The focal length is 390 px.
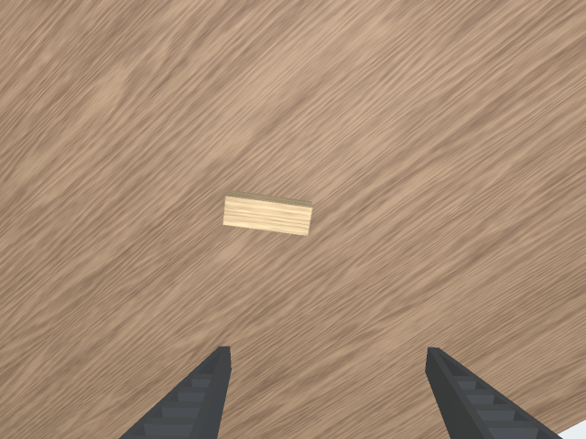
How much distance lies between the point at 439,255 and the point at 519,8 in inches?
10.28

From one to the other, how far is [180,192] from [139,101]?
0.337 ft

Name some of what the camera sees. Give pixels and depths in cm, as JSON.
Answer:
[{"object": "block", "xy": [267, 212], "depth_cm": 41.8}]

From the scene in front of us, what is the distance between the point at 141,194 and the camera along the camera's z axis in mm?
437

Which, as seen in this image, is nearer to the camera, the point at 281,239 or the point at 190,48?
the point at 190,48

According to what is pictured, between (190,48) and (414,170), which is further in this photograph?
(414,170)

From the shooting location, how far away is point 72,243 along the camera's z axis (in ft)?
1.50

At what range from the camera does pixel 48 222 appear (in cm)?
44.9

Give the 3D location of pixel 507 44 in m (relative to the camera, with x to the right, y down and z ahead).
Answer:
(0.209, -0.171, 0.383)

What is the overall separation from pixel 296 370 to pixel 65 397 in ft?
1.04

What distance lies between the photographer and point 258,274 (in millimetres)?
471

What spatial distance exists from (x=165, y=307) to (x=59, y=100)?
0.850ft

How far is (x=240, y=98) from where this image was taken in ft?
1.32

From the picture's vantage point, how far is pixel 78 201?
440 millimetres

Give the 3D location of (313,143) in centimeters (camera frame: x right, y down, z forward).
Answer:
(2.2, -8.1, 41.7)

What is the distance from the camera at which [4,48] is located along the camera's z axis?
1.270 ft

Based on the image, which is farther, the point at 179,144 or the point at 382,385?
the point at 382,385

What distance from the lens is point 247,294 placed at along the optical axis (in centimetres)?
48.0
